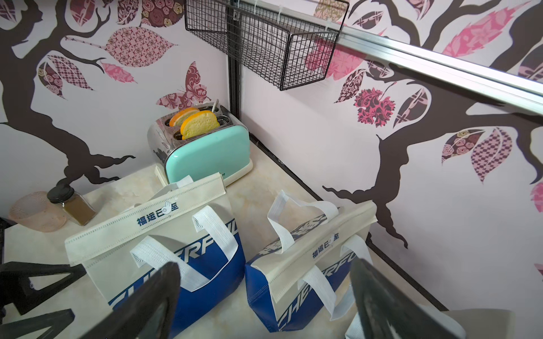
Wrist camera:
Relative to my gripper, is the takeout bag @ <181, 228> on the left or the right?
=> left
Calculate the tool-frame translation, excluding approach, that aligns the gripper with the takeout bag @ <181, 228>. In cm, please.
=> left: 12.5 and down: 12.0
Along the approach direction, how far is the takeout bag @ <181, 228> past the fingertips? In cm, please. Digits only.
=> 14.8
